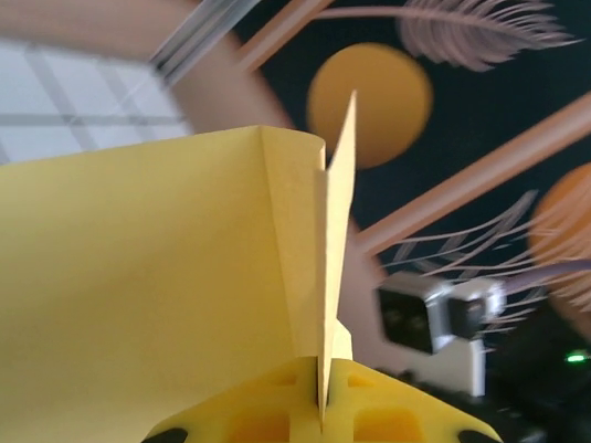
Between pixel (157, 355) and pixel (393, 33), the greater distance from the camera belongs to pixel (393, 33).
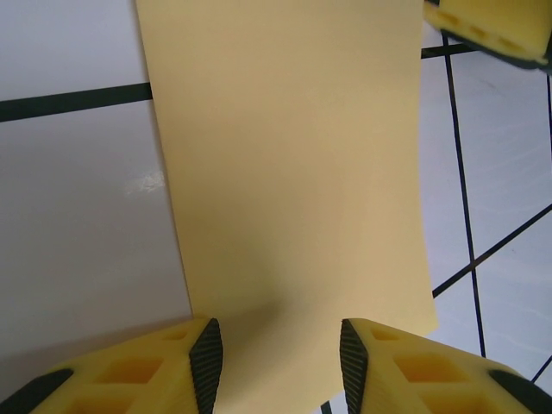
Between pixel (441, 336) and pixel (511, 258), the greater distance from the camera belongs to pixel (511, 258).
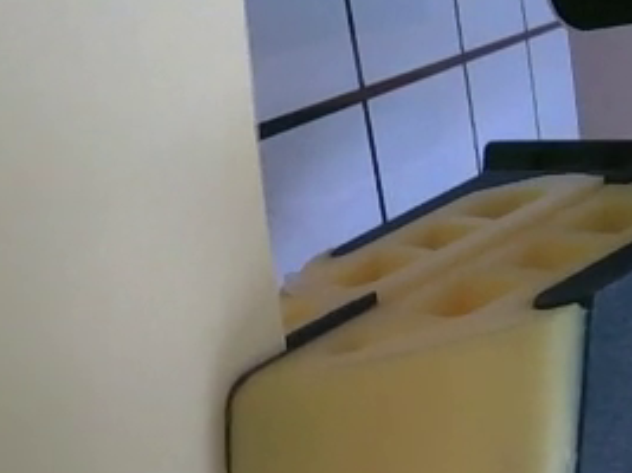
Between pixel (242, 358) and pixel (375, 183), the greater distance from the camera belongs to pixel (375, 183).
